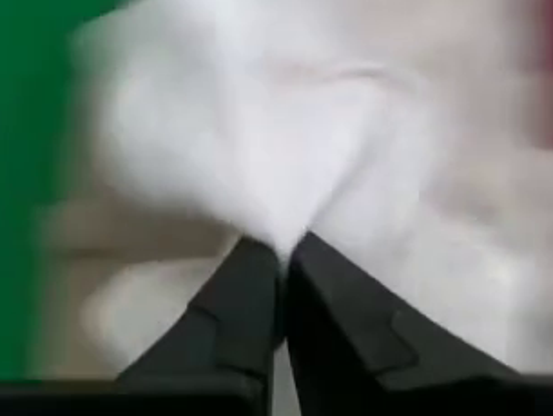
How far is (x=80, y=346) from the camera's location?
354 millimetres

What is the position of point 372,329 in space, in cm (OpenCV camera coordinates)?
(1.2, 1.5, 7.5)

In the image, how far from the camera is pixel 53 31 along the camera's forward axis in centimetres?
41.5

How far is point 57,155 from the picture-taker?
1.285 feet

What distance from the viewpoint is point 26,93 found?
15.60 inches

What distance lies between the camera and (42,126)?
39.4 centimetres

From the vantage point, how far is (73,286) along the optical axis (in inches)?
14.38

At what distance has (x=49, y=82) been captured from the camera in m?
0.404

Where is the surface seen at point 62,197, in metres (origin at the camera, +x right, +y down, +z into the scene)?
(-0.145, -0.007, 0.385)

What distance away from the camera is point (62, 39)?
1.365ft

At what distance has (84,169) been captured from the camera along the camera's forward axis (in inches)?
15.50

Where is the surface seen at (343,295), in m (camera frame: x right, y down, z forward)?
(0.009, 0.012, 0.083)
